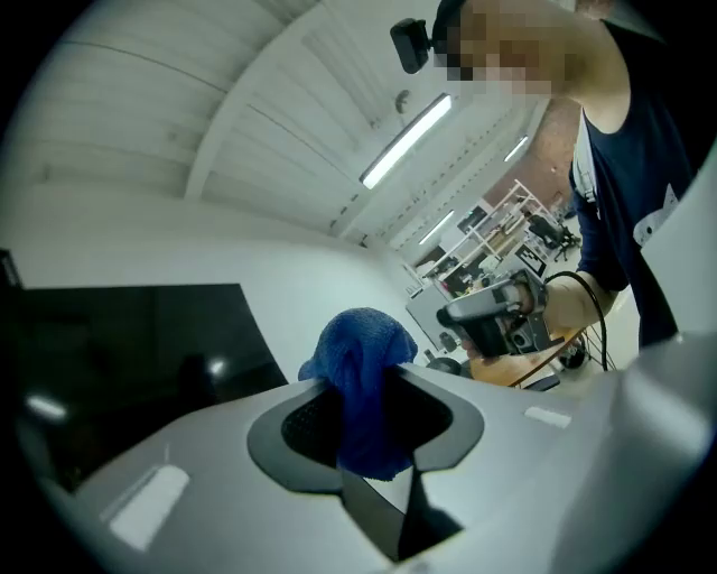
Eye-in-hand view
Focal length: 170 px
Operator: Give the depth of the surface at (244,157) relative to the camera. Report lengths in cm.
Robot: 92.3 centimetres.
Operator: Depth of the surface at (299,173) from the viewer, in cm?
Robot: 133.2 centimetres.
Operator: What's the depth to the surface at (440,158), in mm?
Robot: 2272 millimetres.
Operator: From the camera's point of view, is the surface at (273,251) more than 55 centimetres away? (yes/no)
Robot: Yes.
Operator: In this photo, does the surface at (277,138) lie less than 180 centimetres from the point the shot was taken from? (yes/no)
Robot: Yes.
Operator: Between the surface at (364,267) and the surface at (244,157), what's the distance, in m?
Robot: 1.737 metres.
